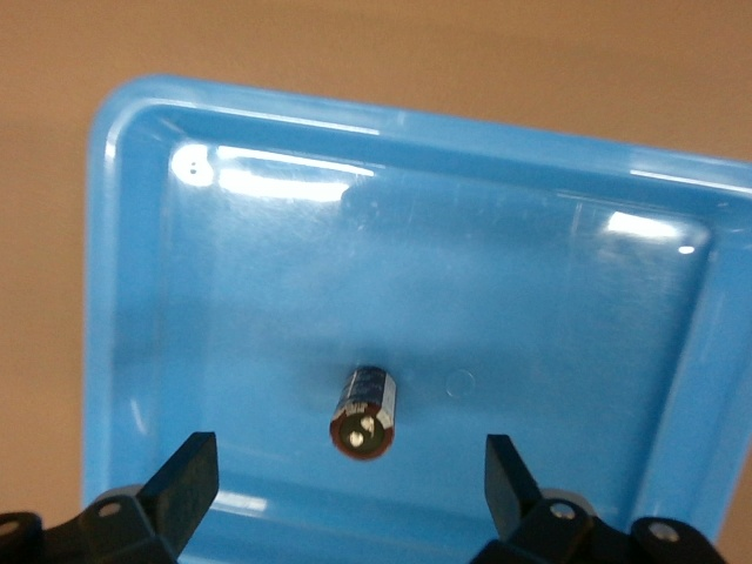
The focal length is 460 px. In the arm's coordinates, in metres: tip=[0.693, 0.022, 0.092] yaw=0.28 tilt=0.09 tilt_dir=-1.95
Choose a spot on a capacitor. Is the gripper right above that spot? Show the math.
Capacitor: at (361, 428)
Spot straight below the gripper: (363, 406)
Offset right in the image ≈ -0.001 m
Offset up in the image ≈ -0.009 m
Image right, in the arm's axes = (cos(yaw), sin(yaw)) = (cos(0.28), sin(0.28)) = (0.961, 0.276)
Image up, in the arm's axes = (-sin(yaw), cos(yaw)) = (-0.276, 0.961)
Move = offset right × image right + offset up × image up = -0.001 × (0.961, 0.276) + (-0.009) × (-0.276, 0.961) = (0.002, -0.009) m
New position = tip + move = (0.693, 0.022) + (0.002, -0.009) = (0.695, 0.013) m
Distance to move = √(0.002² + (-0.009)²) = 0.009 m
Lined up (within 0.02 m)? 0.009 < 0.02, so yes
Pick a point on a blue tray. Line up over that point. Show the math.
Blue tray: at (544, 284)
Spot straight below the gripper: (363, 406)
Offset right in the image ≈ 0.092 m
Offset up in the image ≈ 0.049 m
Image right, in the arm's axes = (cos(yaw), sin(yaw)) = (cos(0.28), sin(0.28)) = (0.961, 0.276)
Image up, in the arm's axes = (-sin(yaw), cos(yaw)) = (-0.276, 0.961)
Move = offset right × image right + offset up × image up = 0.092 × (0.961, 0.276) + 0.049 × (-0.276, 0.961) = (0.075, 0.072) m
New position = tip + move = (0.693, 0.022) + (0.075, 0.072) = (0.768, 0.094) m
Distance to move = √(0.075² + 0.072²) = 0.104 m
Lined up before the move (within 0.02 m)? 0.104 ≥ 0.02, so no
